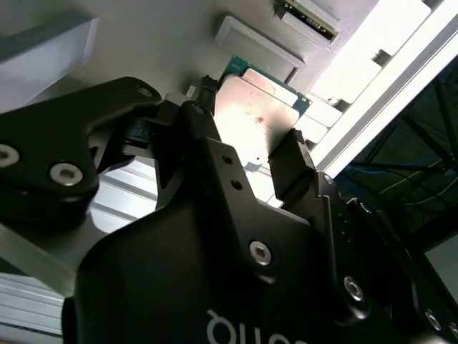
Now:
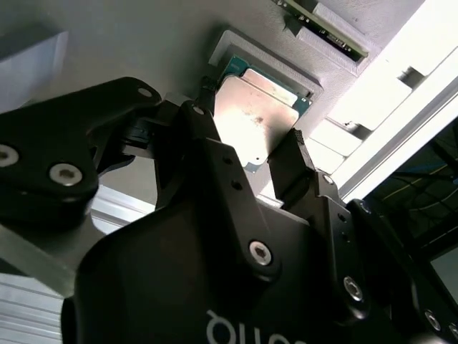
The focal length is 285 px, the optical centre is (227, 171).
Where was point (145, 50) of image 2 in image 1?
[161, 34]
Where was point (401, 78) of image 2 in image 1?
[373, 59]
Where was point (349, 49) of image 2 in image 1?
[324, 30]
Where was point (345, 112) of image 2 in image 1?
[327, 87]
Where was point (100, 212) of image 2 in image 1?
[116, 181]
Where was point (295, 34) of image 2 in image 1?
[281, 18]
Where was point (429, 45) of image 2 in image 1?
[393, 29]
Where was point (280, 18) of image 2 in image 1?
[270, 6]
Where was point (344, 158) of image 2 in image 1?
[327, 128]
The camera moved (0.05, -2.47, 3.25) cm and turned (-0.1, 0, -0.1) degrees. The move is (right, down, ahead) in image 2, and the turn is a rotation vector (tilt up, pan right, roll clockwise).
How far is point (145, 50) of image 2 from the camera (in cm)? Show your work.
In image 1: (161, 34)
Lens distortion: small
With the camera's turn undone = (161, 34) rotated by (0.1, 0, 0.1) degrees = (161, 33)
Shift in y = 33 − 50 = -17 px
Pixels from centre = 33 − 171 = -138 px
Depth = (focal length × move down − pixels from centre × move ahead) ÷ shift = (285 × (-2.47) − (-138) × 3.25) ÷ (-17) = (-703.95 − (-448.5)) ÷ (-17) = -255.45 ÷ (-17) = 15.0 cm
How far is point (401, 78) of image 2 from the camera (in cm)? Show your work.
In image 1: (373, 59)
Lens distortion: small
With the camera's turn undone = (373, 59) rotated by (0.1, 0, 0.1) degrees = (373, 59)
Shift in x = 373 − 401 = -28 px
Pixels from centre = 373 − 227 = 146 px
Depth = (focal length × move right − pixels from centre × move ahead) ÷ shift = (285 × 0.05 − 146 × 3.25) ÷ (-28) = (14.25 − 474.5) ÷ (-28) = -460.25 ÷ (-28) = 16.4 cm
